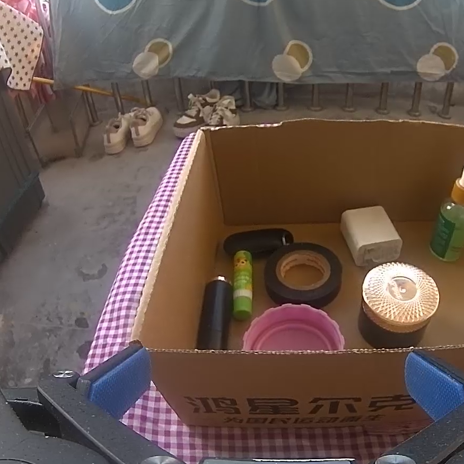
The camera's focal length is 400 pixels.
Q1. In image coordinates, is the green tube located right or left of the pink checked cloth at (151, 416)?
A1. right

Q2. Can you confirm whether the black tape roll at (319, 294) is wider than 9 cm? (yes/no)
A2. No.

Q3. in this photo, which way does the pink checked cloth at (151, 416) have to slide to end up at the cardboard box at (296, 174): right or left?
A3. right

Q4. With respect to the pink checked cloth at (151, 416), is the black tape roll on the right or the left as seen in the photo?
A4. right

Q5. The pink checked cloth at (151, 416) won't move. To reach it, does the green tube go up or down in the image?
A5. down

Q6. The cardboard box at (296, 174) stays where it is. Does the pink checked cloth at (151, 416) need to move up or down in the image to get there?
A6. up

Q7. quick one: in the image, would the black tape roll go down or up to get to the pink checked cloth at (151, 416)?
A7. down

